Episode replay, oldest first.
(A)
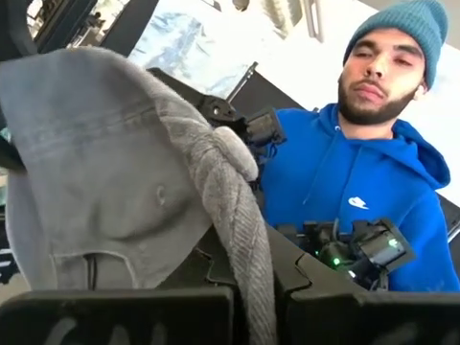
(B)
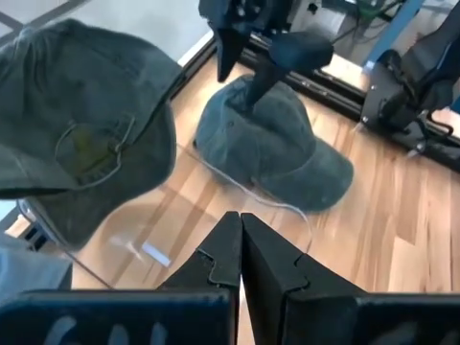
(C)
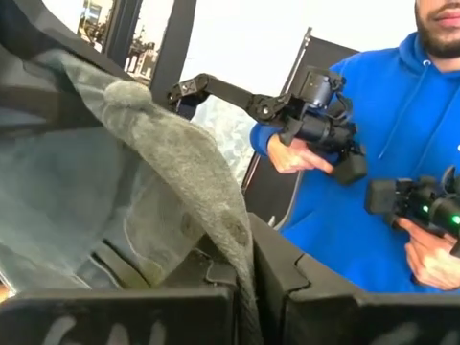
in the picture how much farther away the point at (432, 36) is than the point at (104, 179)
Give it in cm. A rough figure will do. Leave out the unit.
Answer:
45
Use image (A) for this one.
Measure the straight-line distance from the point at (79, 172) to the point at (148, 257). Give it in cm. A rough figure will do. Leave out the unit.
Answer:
5
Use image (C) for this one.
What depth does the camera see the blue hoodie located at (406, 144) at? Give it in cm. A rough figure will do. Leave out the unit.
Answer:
64
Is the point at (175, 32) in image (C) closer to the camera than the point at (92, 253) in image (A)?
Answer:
no
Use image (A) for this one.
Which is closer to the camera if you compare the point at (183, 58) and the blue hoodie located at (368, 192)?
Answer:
blue hoodie located at (368, 192)
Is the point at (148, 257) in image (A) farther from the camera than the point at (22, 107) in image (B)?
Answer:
no
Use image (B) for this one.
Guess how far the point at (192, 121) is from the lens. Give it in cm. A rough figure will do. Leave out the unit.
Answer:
51
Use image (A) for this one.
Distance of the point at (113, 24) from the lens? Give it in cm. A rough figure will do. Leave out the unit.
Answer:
236
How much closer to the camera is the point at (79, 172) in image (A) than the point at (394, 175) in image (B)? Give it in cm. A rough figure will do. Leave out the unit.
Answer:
41
